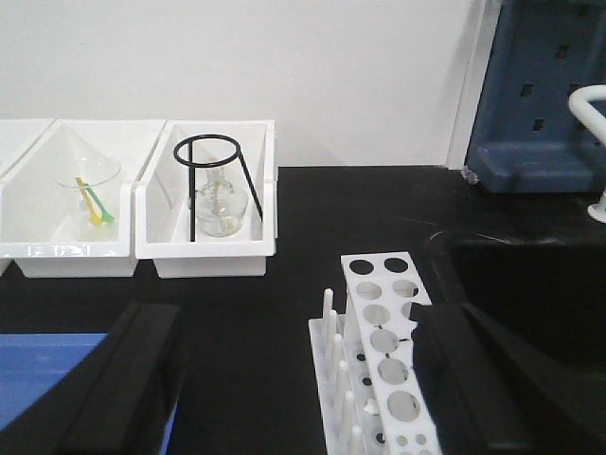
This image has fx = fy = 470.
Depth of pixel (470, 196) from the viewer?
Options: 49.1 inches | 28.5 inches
28.5 inches
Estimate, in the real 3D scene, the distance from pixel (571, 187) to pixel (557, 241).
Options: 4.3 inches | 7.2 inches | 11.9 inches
4.3 inches
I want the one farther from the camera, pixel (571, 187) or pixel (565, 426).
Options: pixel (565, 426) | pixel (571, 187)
pixel (571, 187)
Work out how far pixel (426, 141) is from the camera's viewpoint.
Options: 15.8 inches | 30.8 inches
30.8 inches
